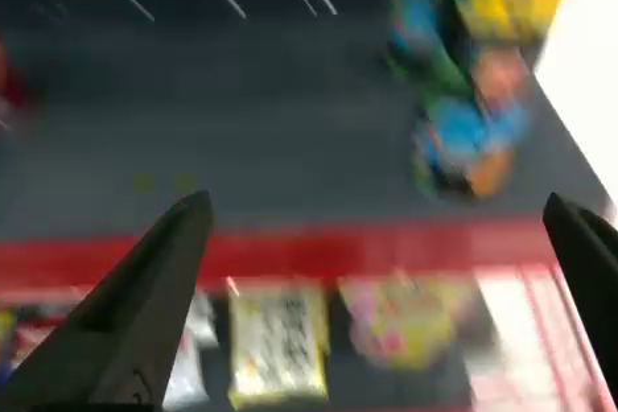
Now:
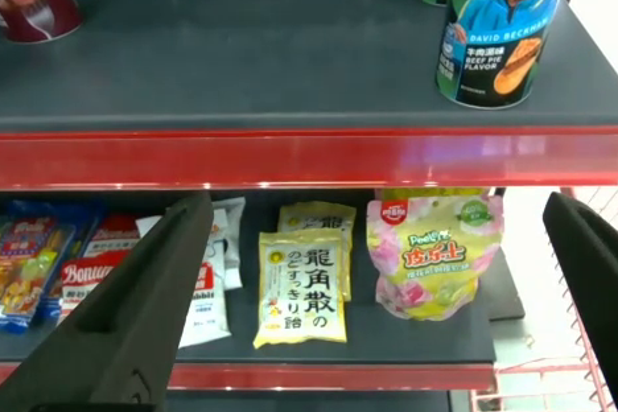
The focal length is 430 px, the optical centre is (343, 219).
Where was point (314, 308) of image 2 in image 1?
[291, 357]
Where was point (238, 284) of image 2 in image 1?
[213, 340]
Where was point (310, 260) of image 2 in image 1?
[285, 309]
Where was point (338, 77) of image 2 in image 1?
[312, 166]
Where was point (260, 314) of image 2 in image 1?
[236, 370]
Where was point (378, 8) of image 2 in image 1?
[348, 81]
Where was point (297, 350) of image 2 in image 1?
[276, 405]
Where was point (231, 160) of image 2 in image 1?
[203, 264]
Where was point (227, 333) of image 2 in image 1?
[202, 392]
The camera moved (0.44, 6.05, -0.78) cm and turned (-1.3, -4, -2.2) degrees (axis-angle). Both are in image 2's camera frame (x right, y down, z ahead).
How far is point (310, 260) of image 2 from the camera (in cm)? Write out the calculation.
Same point in image 1: (285, 309)
Lens distortion: small
With the camera's turn undone = (285, 309) rotated by (1.3, 4, 2.2) degrees = (312, 297)
Disparity in y = 297 - 260 = 37 px
Pixels from centre = 297 - 219 = 78 px
Depth = (focal length * move down - pixels from centre * move ahead) / disparity = (430 * 6.05 - 78 * (-0.78)) / 37 = (2601.5 - (-60.84)) / 37 = 2662.34 / 37 = 72.0 cm
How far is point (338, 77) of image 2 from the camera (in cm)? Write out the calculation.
Same point in image 1: (312, 166)
Lens distortion: small
With the camera's turn undone = (312, 166) rotated by (1.3, 4, 2.2) degrees = (344, 156)
Disparity in y = 156 - 77 = 79 px
Pixels from centre = 156 - 219 = -63 px
Depth = (focal length * move down - pixels from centre * move ahead) / disparity = (430 * 6.05 - (-63) * (-0.78)) / 79 = (2601.5 - 49.14) / 79 = 2552.36 / 79 = 32.3 cm
